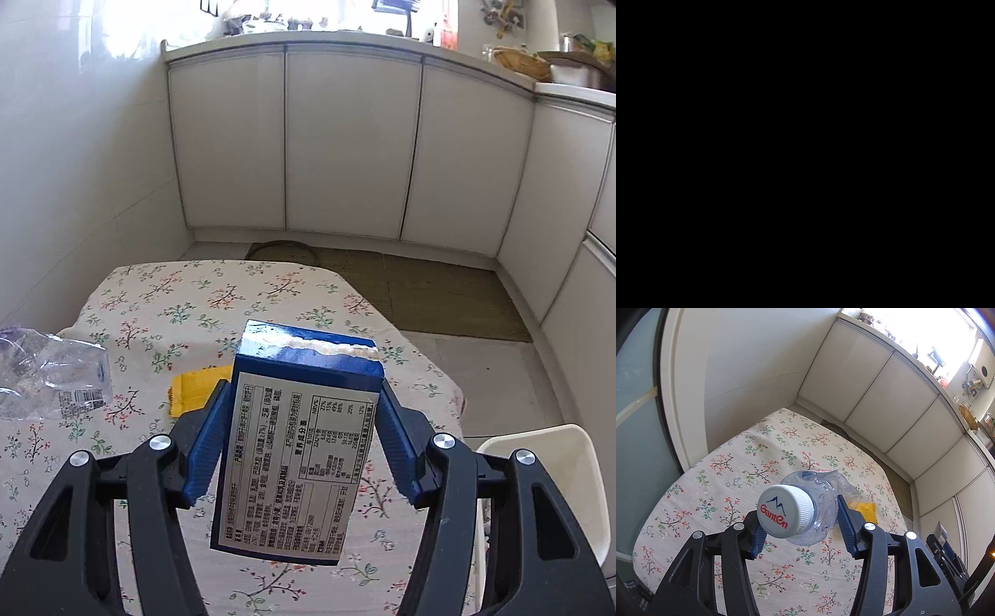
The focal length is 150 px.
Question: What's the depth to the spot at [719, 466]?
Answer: It's 10.5 inches away.

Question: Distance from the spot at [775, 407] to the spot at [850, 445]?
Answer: Roughly 20.9 inches.

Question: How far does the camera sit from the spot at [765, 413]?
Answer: Estimated at 28.7 inches.

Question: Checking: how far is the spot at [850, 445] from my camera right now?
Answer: I'd estimate 19.1 inches.

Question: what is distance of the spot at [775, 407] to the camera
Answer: It's 31.7 inches away.

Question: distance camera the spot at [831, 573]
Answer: I'd say 8.7 inches.

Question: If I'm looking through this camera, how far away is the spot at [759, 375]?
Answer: 18.0 inches or so.

